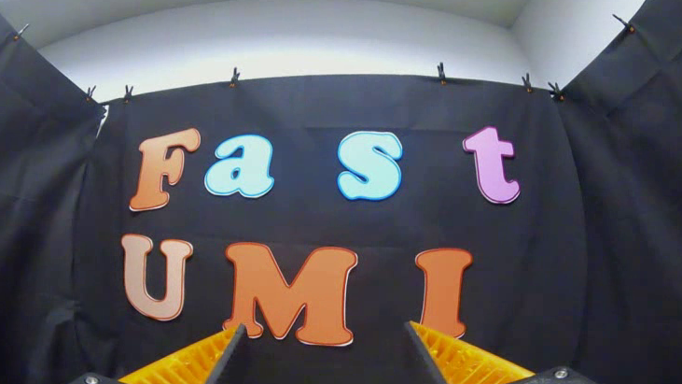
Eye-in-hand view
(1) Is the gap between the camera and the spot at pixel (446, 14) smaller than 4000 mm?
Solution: yes
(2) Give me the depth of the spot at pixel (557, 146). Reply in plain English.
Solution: Around 843 mm.
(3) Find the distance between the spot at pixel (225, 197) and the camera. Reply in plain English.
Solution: 875 mm.
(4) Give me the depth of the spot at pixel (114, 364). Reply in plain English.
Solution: Looks like 743 mm.
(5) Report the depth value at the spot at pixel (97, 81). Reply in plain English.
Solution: The spot at pixel (97, 81) sits about 1444 mm away.
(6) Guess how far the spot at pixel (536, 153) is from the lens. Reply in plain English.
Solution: Around 871 mm.
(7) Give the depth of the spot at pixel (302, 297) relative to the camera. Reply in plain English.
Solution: Somewhere near 773 mm.
